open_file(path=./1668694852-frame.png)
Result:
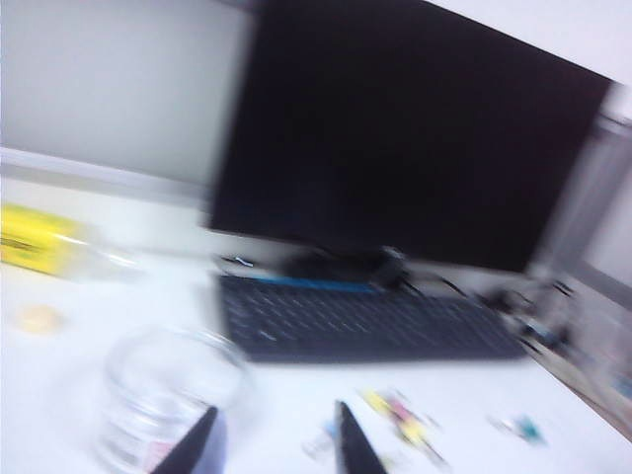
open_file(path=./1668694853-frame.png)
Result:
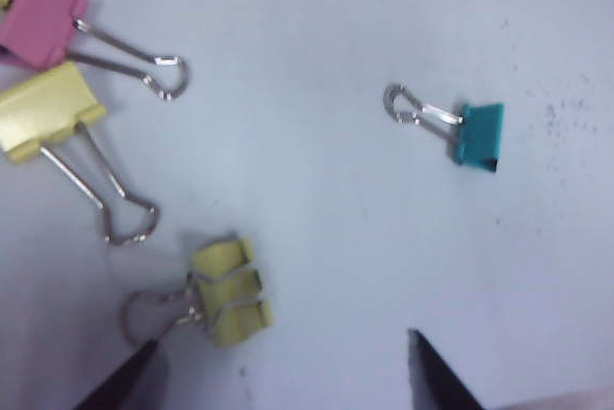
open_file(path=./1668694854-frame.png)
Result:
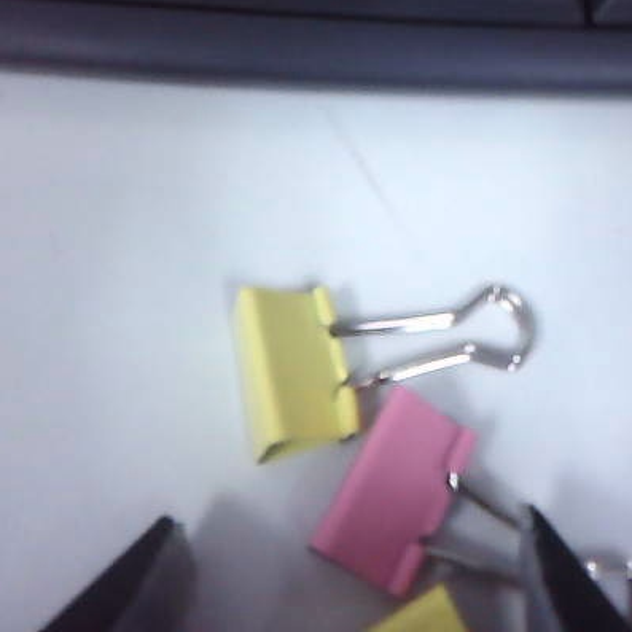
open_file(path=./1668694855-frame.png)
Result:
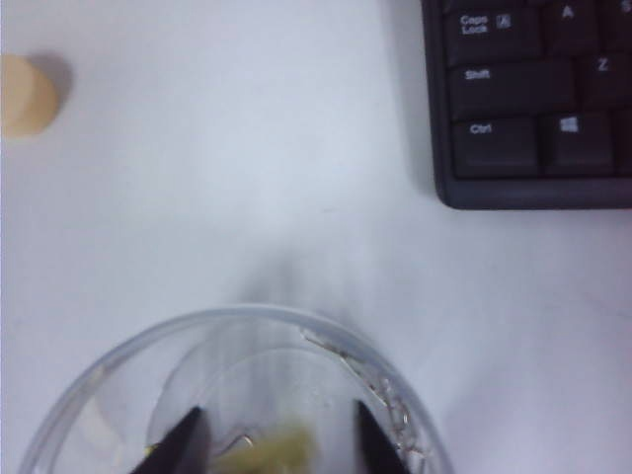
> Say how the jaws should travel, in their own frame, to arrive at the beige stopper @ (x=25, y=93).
left: 0.115 m, up: 0.042 m, forward: 0.125 m
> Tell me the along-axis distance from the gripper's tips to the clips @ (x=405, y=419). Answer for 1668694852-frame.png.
around 0.237 m
